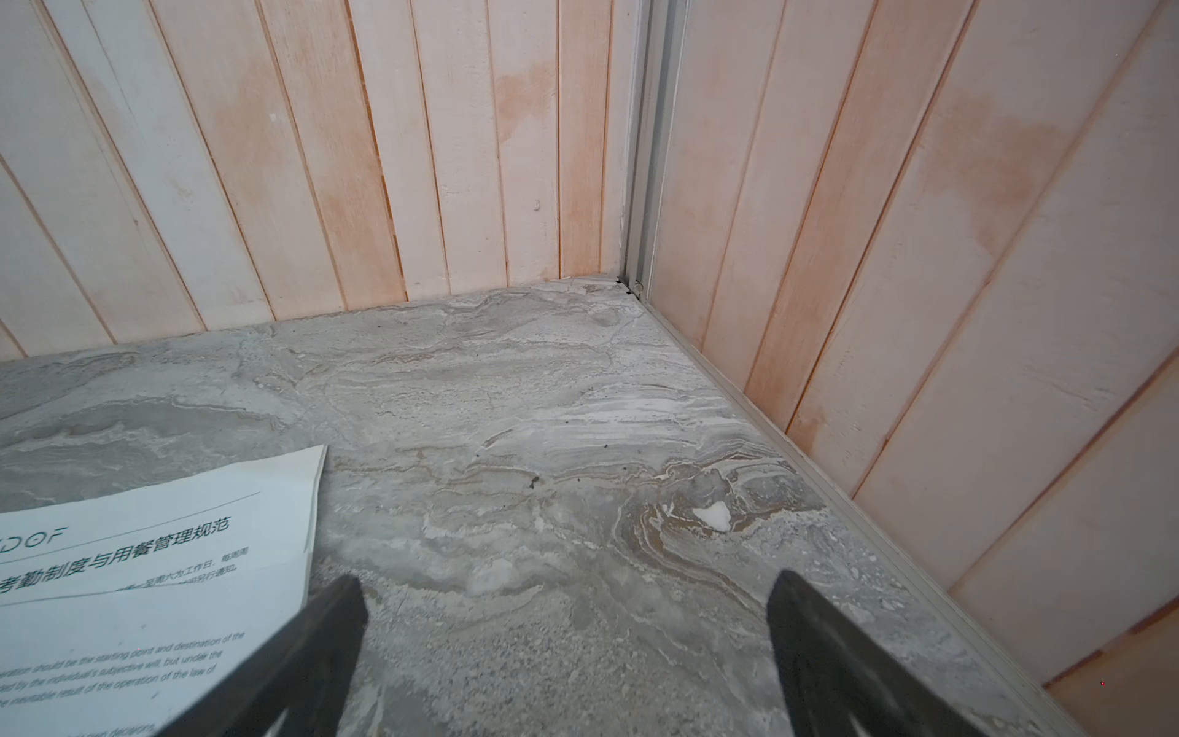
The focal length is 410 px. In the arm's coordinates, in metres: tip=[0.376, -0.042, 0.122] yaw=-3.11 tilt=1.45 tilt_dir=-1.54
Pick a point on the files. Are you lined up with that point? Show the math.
Files: at (140, 575)
Spot straight below the gripper: below the picture
Gap right in the picture ~ -0.217 m
Gap up in the picture ~ 0.072 m
Picture right, in the arm's axes = (cos(yaw), sin(yaw)) = (cos(-3.11), sin(-3.11)) = (-1.000, -0.032)
Picture up, in the arm's axes = (-sin(yaw), cos(yaw)) = (0.032, -1.000)
Move = gap right * picture right + gap up * picture up = -0.217 * (-1.000, -0.032) + 0.072 * (0.032, -1.000) = (0.219, -0.065) m
New position = tip + move = (0.376, -0.042) + (0.219, -0.065) = (0.595, -0.107) m
Length of the move = sqrt(0.219**2 + (-0.065)**2) = 0.228 m
Lined up (within 0.02 m)? 0.228 >= 0.02, so no
